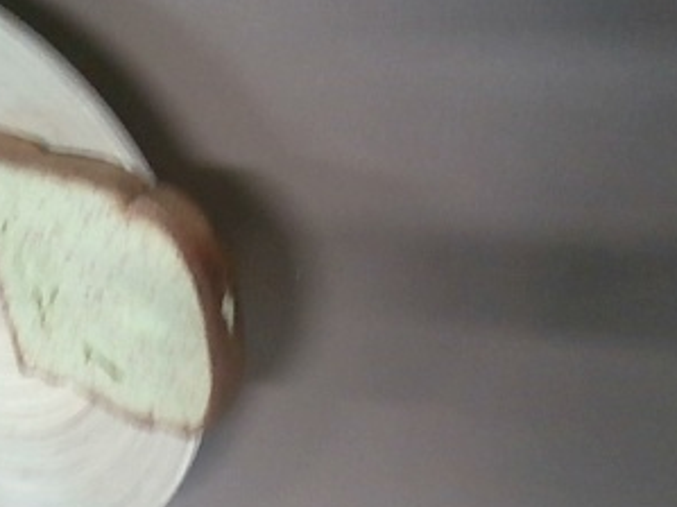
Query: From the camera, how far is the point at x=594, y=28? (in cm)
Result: About 29.3 cm.
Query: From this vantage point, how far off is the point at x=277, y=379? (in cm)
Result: About 40.0 cm.
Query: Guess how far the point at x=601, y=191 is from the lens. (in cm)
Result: About 31.3 cm.
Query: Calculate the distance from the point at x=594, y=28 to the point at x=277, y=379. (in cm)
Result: About 20.2 cm.
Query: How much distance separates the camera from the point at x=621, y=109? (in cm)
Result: About 30.0 cm.
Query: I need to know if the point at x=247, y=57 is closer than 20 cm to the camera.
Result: No.
